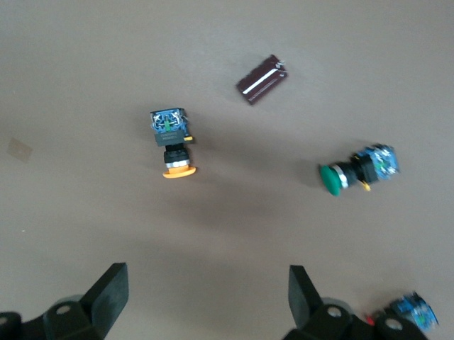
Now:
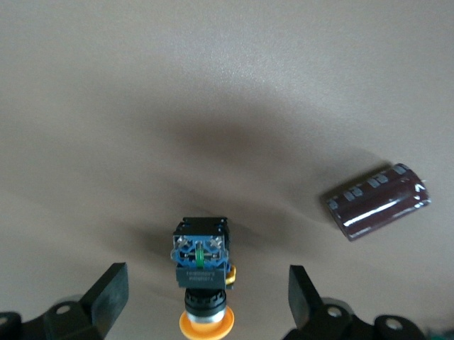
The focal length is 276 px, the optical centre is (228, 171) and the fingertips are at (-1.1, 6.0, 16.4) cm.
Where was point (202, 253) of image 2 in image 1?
[168, 122]
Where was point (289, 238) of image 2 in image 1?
[222, 115]
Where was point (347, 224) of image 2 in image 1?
[245, 92]
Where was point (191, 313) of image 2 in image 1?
[167, 162]
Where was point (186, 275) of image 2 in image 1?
[160, 137]
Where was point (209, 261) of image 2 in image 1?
[172, 126]
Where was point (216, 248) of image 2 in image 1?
[175, 117]
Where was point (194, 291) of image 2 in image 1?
[167, 147]
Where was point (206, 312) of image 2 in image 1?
[175, 159]
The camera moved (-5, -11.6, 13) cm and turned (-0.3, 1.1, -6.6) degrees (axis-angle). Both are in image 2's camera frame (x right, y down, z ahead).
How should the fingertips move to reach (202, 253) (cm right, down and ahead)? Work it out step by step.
Same point in image 1: (168, 122)
Lens distortion: small
Without the rotation = (168, 122) rotated by (0.3, -1.1, 6.6) degrees = (169, 113)
Disparity in y = 113 - 253 = -140 px
Pixels from centre = 113 - 171 = -58 px
Depth = (focal length * move down - pixels from centre * move ahead) / disparity = (276 * (-11.6) - (-58) * 13) / (-140) = (-3201.6 - (-754)) / (-140) = -2447.6 / (-140) = 17.5 cm
Right of the camera = (x - centre x) * depth / focal length = (202 - 228) * 17.5 / 276 = -1.6 cm
Down from the camera = (y - centre y) * depth / focal length = (253 - 171) * 17.5 / 276 = 5.2 cm
Offset = (right, down, depth) - fingertips = (-1.6, 5.2, 17.5) - (-1.1, 6.0, 16.4) = (-0.5, -0.8, 1.1) cm
Between the fingers? maybe
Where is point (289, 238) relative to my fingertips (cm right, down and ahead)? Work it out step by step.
Same point in image 1: (222, 115)
Lens distortion: small
Without the rotation = (222, 115) rotated by (0.3, -1.1, 6.6) degrees = (223, 113)
Disparity in y = 113 - 238 = -125 px
Pixels from centre = 113 - 171 = -58 px
Depth = (focal length * move down - pixels from centre * move ahead) / disparity = (276 * (-11.6) - (-58) * 13) / (-125) = (-3201.6 - (-754)) / (-125) = -2447.6 / (-125) = 19.6 cm
Right of the camera = (x - centre x) * depth / focal length = (289 - 228) * 19.6 / 276 = 4.3 cm
Down from the camera = (y - centre y) * depth / focal length = (238 - 171) * 19.6 / 276 = 4.8 cm
Offset = (right, down, depth) - fingertips = (4.3, 4.8, 19.6) - (-1.1, 6.0, 16.4) = (5.4, -1.2, 3.2) cm
Between the fingers? no
